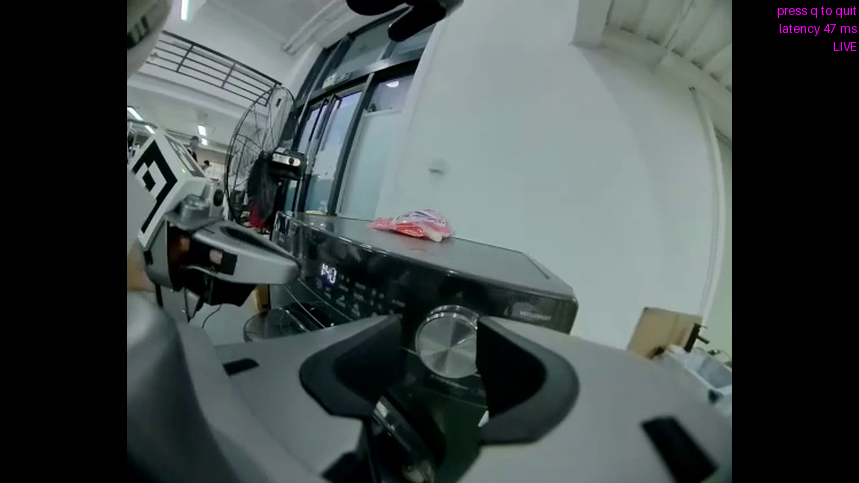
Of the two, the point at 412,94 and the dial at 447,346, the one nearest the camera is the dial at 447,346.
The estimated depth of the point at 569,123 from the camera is 674 millimeters.
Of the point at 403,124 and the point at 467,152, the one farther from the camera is the point at 403,124.
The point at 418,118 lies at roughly 1040 millimeters from the camera.
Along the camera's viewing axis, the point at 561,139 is 704 millimeters out.
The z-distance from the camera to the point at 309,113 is 2224 millimeters.
